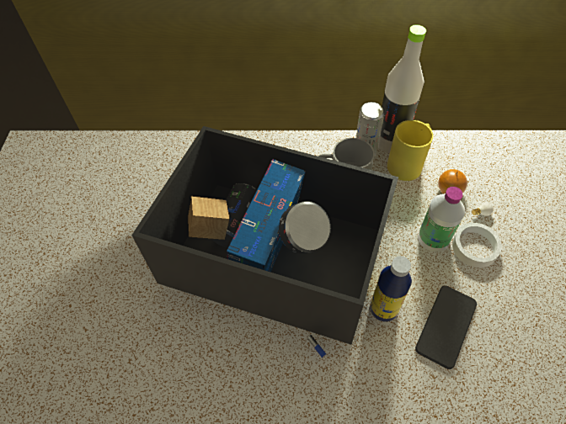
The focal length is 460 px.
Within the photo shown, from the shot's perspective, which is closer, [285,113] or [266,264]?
[266,264]

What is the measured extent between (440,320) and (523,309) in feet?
0.552

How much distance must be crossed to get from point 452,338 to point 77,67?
46.72 inches

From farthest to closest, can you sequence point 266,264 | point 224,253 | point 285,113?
point 285,113 > point 224,253 > point 266,264

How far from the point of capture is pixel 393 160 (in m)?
0.998

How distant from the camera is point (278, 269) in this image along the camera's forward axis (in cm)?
89.6

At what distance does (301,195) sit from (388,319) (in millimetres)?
301

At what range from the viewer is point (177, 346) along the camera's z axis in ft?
2.684

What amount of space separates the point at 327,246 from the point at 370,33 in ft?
2.082

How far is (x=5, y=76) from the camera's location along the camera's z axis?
1606 mm

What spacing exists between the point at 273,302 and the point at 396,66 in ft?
1.740

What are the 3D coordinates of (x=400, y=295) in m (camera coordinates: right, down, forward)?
(0.193, 0.138, 0.742)

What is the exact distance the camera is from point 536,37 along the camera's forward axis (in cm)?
120.9

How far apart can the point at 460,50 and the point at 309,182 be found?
0.686 m

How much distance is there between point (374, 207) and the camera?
889 mm

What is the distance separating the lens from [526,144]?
1.083m

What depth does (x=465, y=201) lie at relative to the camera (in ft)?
3.235

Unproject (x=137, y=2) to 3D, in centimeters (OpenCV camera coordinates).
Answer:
(-35.3, -51.3, 115.7)

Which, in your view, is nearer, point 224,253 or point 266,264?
point 266,264

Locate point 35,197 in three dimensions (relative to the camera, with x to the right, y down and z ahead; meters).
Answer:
(-0.517, -0.031, 1.014)

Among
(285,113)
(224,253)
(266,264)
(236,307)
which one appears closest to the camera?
(266,264)

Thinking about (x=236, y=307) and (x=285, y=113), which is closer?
(x=236, y=307)

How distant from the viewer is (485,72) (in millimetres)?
1307
